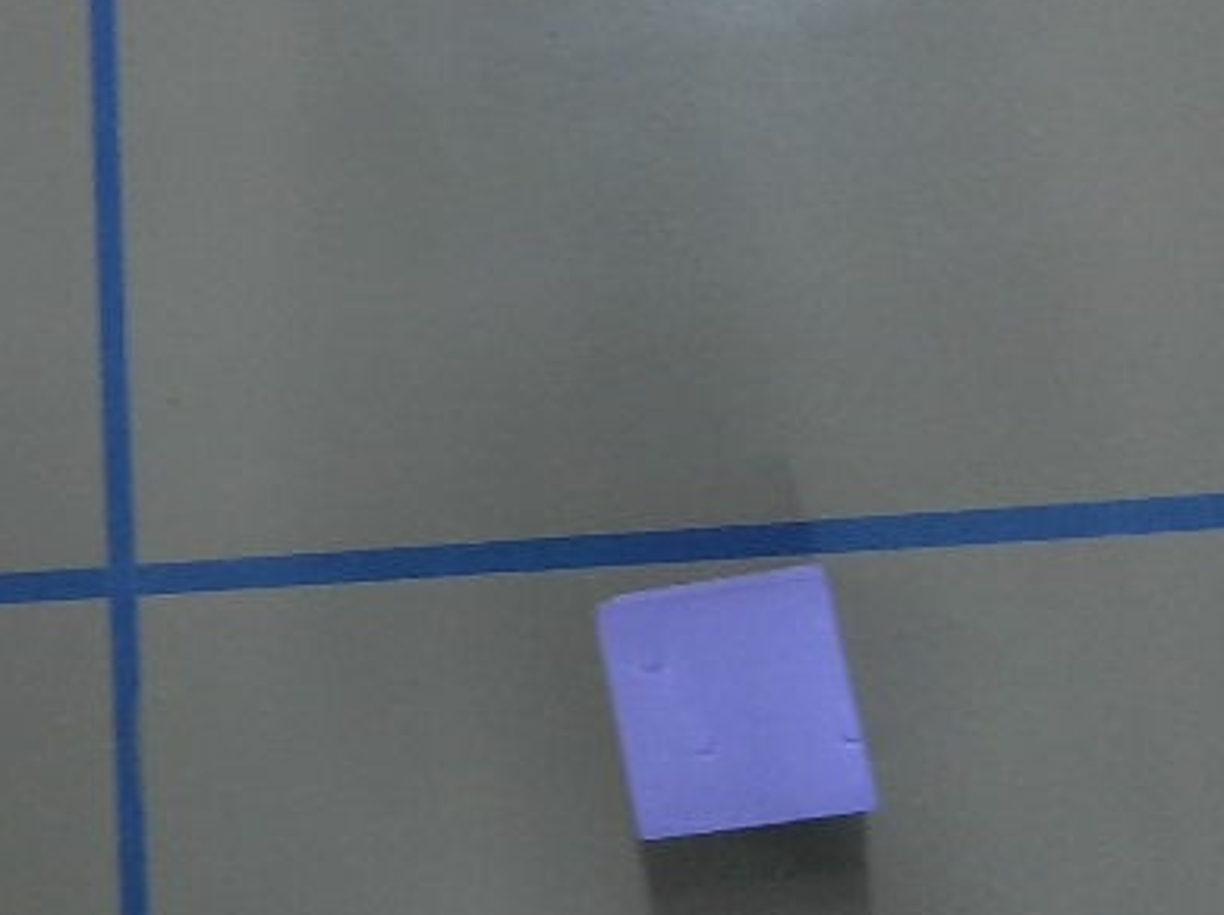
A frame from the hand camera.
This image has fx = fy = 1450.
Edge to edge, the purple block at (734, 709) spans 0.065m.
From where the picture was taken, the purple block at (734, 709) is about 0.402m away.
